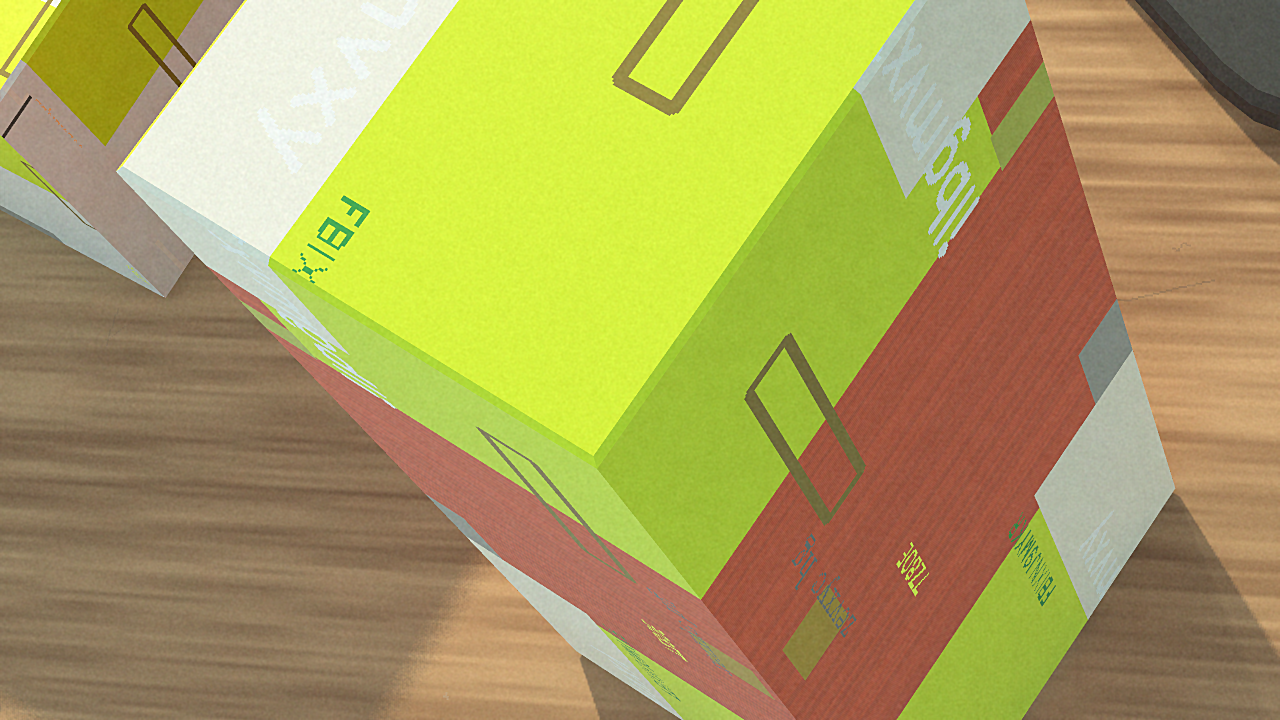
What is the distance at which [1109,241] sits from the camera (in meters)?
0.505

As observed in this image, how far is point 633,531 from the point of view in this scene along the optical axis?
1.098 feet

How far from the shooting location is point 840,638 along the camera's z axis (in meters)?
0.394

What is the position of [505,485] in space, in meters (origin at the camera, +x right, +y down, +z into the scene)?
(-0.016, 0.015, 0.369)

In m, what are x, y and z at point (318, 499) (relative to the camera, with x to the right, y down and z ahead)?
(-0.054, 0.023, 0.525)

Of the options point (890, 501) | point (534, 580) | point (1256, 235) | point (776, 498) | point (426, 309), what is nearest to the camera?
point (426, 309)

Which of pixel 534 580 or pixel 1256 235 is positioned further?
pixel 1256 235

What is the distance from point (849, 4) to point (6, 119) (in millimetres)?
204

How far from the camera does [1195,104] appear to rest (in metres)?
0.510

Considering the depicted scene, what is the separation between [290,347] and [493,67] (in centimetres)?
6.4

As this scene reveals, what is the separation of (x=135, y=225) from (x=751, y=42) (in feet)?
0.747

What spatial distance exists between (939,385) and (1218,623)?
0.117 metres

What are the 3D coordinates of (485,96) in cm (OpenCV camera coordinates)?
(-1.6, -2.8, 32.9)

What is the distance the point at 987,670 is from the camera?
0.452m

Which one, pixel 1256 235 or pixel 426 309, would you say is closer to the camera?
pixel 426 309

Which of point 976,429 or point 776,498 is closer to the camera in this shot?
point 776,498

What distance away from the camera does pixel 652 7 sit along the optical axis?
32.8cm

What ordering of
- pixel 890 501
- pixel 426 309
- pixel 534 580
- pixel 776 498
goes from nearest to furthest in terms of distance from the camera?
pixel 426 309 < pixel 776 498 < pixel 890 501 < pixel 534 580

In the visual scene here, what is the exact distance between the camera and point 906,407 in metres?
0.373

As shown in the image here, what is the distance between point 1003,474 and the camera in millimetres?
415

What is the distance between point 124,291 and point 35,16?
2.96 inches

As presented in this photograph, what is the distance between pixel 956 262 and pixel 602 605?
8.2cm

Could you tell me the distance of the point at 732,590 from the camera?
35.6 cm
